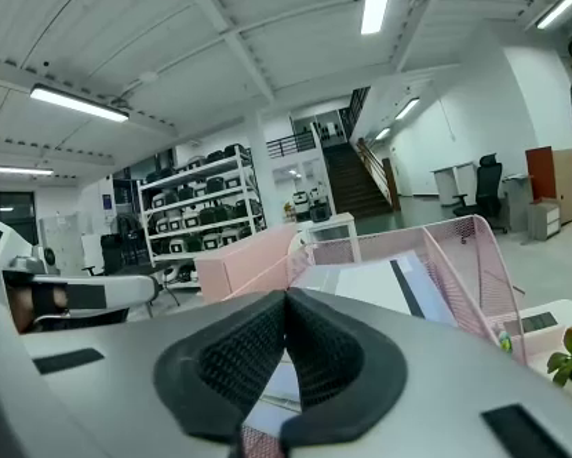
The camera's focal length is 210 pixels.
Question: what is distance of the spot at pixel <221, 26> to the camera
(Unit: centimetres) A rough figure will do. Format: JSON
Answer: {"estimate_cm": 119}

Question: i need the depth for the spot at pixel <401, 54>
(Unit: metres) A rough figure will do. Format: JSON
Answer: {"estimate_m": 1.94}

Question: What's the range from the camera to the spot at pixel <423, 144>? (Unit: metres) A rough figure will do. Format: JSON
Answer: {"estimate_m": 3.97}

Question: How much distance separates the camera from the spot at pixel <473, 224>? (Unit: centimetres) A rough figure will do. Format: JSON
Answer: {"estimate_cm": 27}

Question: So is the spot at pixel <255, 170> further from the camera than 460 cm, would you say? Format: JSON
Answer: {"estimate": false}

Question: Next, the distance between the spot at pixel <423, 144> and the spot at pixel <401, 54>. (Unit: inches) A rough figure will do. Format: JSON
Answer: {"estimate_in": 103}

